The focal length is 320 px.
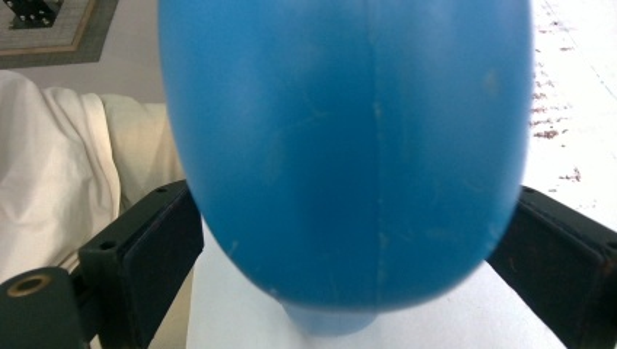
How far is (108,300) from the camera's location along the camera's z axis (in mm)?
61

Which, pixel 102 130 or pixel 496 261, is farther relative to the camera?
pixel 102 130

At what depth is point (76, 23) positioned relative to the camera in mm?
1206

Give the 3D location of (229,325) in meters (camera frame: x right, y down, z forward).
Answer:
(-0.041, 0.079, 0.165)

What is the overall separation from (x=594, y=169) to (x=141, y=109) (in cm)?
42.6

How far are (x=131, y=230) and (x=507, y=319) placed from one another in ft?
0.587

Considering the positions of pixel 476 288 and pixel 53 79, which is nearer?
pixel 476 288

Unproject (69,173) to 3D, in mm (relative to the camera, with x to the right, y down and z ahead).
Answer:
(-219, 0, 288)

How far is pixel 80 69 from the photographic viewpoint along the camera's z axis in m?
1.090

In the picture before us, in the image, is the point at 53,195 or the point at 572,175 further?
the point at 53,195

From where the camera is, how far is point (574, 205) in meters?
0.188

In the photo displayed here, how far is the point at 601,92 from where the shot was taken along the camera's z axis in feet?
0.755

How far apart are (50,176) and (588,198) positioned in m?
0.409

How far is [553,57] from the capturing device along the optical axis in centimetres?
24.9

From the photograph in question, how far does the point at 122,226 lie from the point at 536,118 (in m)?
0.257

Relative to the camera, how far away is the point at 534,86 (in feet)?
0.770

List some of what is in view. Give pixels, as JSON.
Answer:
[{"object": "bottle", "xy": [349, 146]}]

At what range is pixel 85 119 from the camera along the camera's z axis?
1.111 feet
